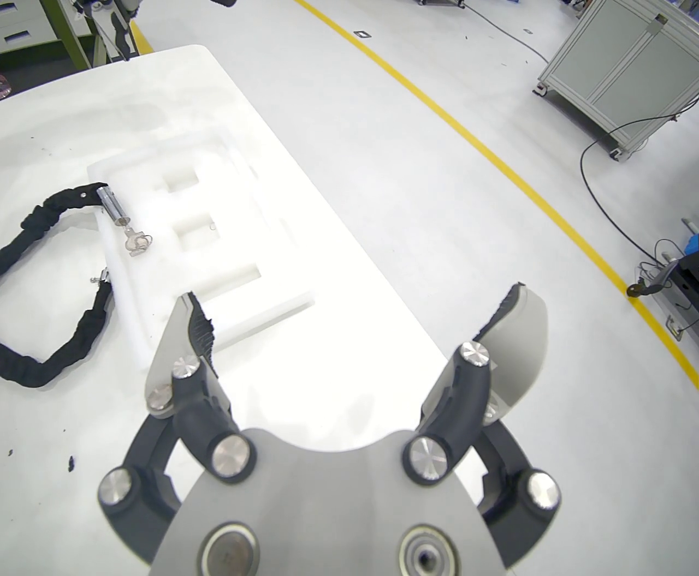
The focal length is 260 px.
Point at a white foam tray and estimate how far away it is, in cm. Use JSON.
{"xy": [190, 191], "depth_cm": 35.2}
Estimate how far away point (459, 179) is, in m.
1.436
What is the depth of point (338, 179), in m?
1.271
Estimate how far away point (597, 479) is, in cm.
87.3
